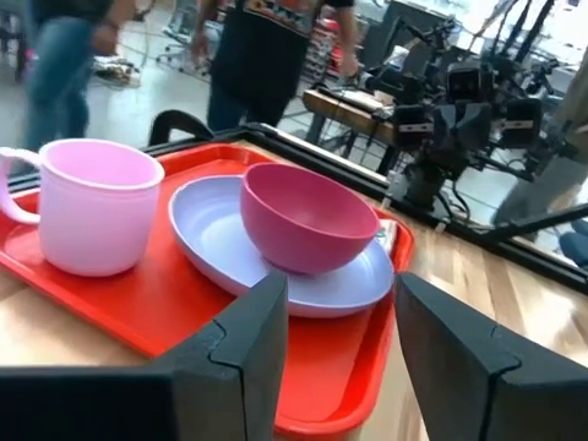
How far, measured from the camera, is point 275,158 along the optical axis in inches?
30.53

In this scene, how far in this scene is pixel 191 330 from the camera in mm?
314

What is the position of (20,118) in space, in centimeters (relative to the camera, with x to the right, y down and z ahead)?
(-180.7, -67.6, 268.8)

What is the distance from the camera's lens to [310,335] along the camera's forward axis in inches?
13.91

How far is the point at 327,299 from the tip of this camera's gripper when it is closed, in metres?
0.29

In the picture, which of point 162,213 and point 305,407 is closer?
point 305,407

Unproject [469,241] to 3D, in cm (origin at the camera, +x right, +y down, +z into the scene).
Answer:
(32.1, 3.9, 71.0)

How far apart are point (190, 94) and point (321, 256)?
4.44 m

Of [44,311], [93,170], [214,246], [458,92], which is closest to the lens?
[44,311]

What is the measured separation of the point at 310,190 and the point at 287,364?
219 millimetres

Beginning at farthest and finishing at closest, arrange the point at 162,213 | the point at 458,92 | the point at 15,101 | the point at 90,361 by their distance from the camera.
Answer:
the point at 15,101
the point at 458,92
the point at 162,213
the point at 90,361

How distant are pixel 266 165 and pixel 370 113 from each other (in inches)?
54.00

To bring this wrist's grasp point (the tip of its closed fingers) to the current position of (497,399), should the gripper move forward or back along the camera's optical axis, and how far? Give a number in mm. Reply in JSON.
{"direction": "back", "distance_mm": 52}

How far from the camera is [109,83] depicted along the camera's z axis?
3.86m

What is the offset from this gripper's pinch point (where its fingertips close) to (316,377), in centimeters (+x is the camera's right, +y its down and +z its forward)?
(0.3, 10.4, 20.3)

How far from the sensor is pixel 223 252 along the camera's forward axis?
1.353 feet

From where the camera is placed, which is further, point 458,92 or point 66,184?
point 458,92

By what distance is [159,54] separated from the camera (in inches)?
193.09

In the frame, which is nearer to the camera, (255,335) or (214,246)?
(255,335)

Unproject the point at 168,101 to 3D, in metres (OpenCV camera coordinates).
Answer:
(-1.224, -1.168, 3.941)

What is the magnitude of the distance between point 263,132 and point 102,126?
2.49 m

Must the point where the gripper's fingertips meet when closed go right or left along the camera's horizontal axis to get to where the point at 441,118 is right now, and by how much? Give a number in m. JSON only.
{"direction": "right", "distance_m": 0.183}

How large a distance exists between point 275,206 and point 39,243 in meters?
0.23

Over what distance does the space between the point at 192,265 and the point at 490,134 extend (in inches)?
16.20

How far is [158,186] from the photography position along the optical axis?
1.048 feet

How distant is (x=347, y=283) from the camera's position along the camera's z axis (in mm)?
427

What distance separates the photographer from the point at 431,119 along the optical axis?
21.88 inches
